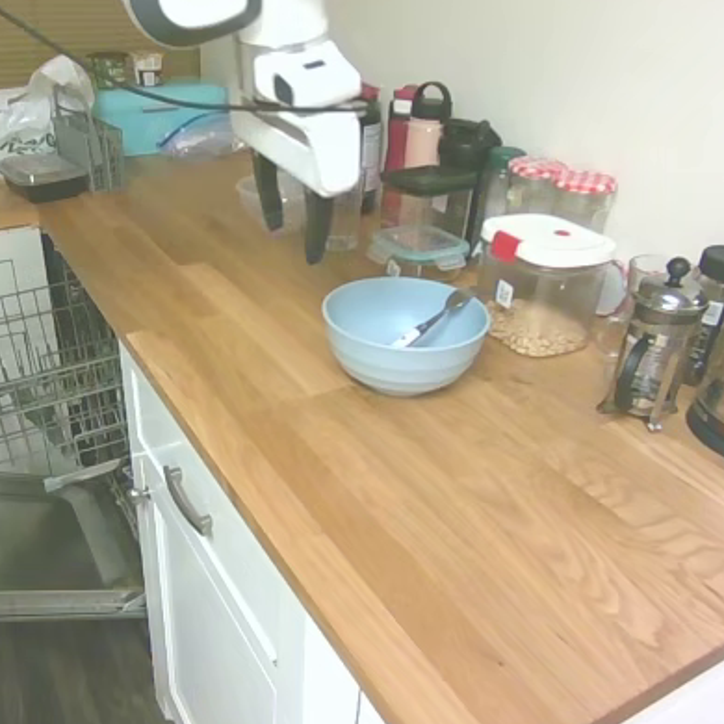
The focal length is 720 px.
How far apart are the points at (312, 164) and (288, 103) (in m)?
0.060
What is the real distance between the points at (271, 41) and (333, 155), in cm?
11.2
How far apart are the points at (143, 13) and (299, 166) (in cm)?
19.3
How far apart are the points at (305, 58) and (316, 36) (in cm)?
2.1
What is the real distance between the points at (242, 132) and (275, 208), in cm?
9.0
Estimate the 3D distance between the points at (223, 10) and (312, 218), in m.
0.213
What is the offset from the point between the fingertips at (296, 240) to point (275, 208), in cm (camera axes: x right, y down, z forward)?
-2.2, -3.8, 1.5
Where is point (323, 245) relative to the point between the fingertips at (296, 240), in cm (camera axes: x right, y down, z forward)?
2.7, 1.2, -4.1
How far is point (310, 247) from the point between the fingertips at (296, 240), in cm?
5.3
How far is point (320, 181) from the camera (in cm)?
66.4
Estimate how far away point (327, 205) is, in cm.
72.0
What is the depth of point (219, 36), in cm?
60.9
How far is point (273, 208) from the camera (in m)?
0.812
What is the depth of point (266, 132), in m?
0.732
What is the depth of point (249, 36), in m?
0.638
